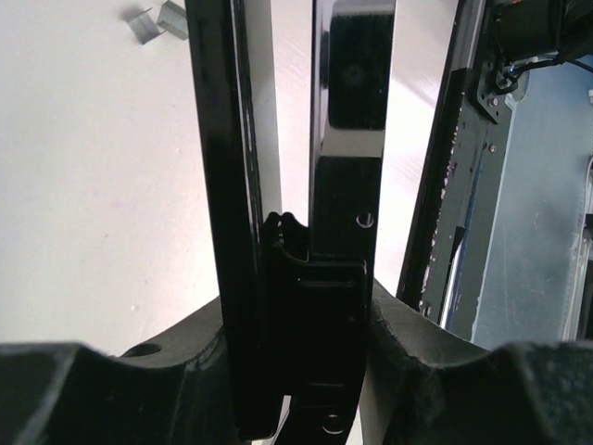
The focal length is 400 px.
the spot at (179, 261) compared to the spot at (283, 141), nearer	the spot at (179, 261)
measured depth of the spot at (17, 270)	18.5 centimetres
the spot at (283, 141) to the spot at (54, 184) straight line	14.0 centimetres
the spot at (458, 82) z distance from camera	42.0 centimetres
